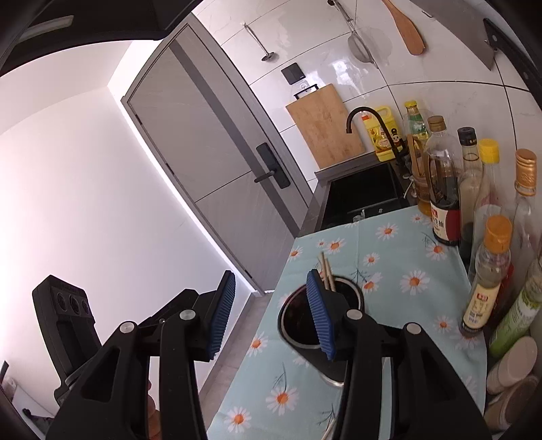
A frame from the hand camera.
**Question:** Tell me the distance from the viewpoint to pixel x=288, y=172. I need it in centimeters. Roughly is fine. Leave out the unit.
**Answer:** 112

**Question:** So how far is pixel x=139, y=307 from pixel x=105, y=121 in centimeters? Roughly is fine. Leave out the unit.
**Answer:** 139

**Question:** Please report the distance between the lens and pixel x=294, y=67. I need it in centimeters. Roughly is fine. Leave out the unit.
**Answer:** 75

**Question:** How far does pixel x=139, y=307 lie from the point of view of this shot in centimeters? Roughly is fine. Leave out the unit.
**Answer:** 110

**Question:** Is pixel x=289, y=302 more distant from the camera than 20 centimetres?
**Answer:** yep

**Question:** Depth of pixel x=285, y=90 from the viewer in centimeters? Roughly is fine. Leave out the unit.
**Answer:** 84

